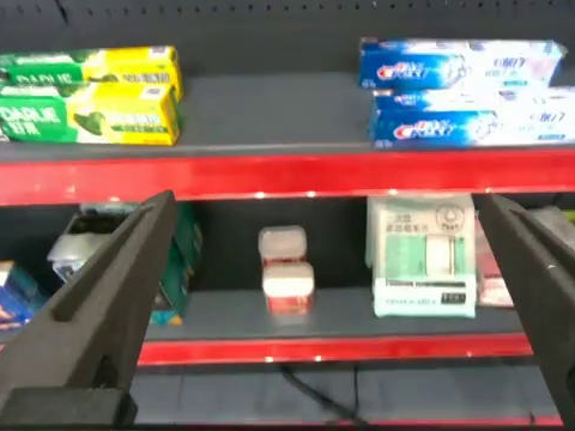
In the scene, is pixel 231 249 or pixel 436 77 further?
pixel 231 249

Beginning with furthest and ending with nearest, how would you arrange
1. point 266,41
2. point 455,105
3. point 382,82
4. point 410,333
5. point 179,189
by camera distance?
point 410,333
point 266,41
point 382,82
point 179,189
point 455,105

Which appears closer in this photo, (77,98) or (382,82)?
(77,98)

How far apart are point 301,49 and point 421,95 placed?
0.192 metres

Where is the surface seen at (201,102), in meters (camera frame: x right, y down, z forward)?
(-0.086, -0.115, 0.405)

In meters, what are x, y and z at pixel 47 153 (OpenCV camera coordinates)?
(-0.214, -0.055, 0.359)

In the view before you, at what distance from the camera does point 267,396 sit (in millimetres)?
890

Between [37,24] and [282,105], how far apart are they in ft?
1.221

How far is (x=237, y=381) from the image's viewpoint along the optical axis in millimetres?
915

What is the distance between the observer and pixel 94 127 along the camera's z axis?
0.356 metres

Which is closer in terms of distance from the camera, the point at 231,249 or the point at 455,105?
the point at 455,105

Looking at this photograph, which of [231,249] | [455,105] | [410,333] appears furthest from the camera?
[231,249]

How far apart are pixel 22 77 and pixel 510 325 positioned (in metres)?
0.754

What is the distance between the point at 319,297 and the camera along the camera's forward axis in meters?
0.686

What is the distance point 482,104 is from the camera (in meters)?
0.326

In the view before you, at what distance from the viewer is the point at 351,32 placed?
19.46 inches

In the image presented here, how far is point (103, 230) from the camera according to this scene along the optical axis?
0.558 metres

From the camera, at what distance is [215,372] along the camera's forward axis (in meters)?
0.931

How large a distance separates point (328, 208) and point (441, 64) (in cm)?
41.5

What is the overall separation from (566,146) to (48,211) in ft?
2.745

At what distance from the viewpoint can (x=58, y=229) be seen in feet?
2.599

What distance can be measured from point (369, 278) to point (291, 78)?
407mm

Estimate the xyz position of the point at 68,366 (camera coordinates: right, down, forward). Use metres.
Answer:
(-0.039, 0.027, 0.072)
